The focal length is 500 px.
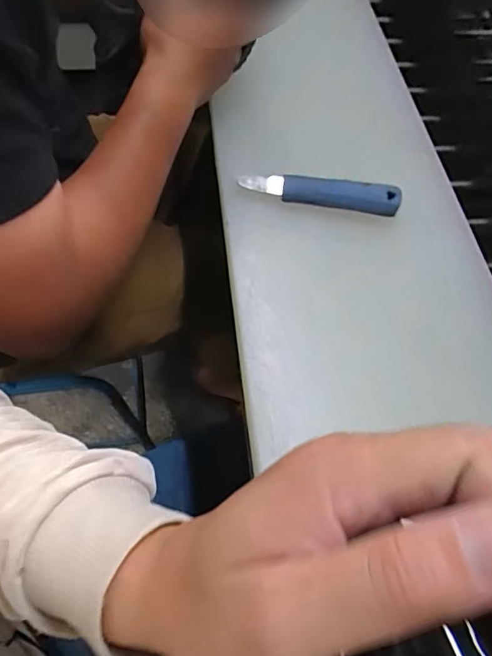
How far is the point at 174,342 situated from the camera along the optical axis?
2.799 feet

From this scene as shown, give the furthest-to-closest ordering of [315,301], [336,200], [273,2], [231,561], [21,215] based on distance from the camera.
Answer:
[273,2]
[336,200]
[315,301]
[21,215]
[231,561]

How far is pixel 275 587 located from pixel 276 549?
1.1 cm

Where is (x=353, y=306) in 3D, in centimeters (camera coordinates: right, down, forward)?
(9.6, -1.9, 44.2)

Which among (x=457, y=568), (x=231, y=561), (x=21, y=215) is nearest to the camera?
(x=457, y=568)

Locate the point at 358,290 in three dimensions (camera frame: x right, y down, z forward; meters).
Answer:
(0.101, -0.033, 0.446)

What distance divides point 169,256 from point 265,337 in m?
0.295

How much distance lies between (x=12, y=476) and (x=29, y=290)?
5.66 inches

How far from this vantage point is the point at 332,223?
0.481 m

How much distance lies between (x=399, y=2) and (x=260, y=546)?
0.947m

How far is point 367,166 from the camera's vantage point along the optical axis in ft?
2.112

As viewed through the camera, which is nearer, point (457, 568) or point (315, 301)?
point (457, 568)

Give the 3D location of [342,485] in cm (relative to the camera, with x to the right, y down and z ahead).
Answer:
(2.8, 4.6, 14.5)

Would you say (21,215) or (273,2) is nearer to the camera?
(21,215)

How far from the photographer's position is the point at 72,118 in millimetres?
465

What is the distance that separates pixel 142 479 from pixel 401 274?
300mm

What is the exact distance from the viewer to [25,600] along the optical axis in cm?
21.2

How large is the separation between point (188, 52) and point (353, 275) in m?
0.228

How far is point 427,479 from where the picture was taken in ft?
0.460

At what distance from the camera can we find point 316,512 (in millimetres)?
145

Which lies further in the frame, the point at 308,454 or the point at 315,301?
the point at 315,301

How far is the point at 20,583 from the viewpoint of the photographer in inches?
8.24

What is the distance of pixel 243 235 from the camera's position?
463 mm
